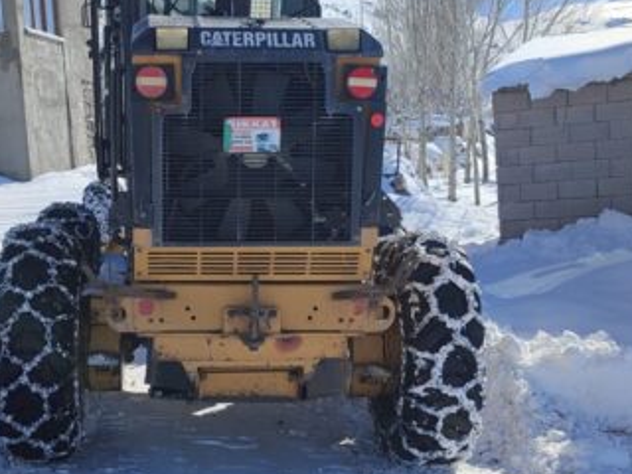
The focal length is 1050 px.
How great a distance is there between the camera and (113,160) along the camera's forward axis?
18.0 ft

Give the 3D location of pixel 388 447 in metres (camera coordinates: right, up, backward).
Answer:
(0.37, -1.10, -5.54)

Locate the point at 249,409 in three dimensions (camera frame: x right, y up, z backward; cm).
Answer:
(-42, -109, -663)

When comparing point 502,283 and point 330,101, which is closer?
point 330,101

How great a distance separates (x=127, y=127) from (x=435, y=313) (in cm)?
175

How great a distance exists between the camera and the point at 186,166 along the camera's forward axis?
4868 millimetres

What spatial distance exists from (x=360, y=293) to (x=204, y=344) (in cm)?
77

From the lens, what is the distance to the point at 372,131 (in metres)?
4.98

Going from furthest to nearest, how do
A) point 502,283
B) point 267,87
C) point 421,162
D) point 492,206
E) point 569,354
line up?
point 421,162 → point 492,206 → point 502,283 → point 569,354 → point 267,87

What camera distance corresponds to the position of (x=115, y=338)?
5.33 m

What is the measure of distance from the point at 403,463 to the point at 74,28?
19.8 metres

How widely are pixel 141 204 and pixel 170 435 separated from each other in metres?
1.67

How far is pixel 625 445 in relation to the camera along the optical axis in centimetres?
600

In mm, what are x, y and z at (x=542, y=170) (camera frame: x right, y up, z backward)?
(2224, 650, -10707)

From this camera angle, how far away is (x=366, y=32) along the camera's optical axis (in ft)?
16.0

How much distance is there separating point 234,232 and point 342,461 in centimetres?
148

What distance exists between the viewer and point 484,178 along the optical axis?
33.7m

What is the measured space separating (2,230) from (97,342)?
902cm

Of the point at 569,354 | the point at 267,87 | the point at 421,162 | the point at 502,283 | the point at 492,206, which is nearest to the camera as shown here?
the point at 267,87

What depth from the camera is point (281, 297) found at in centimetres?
496

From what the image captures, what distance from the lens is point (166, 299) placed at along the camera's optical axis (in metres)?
4.87

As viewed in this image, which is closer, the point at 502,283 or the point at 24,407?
the point at 24,407

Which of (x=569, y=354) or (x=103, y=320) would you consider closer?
(x=103, y=320)
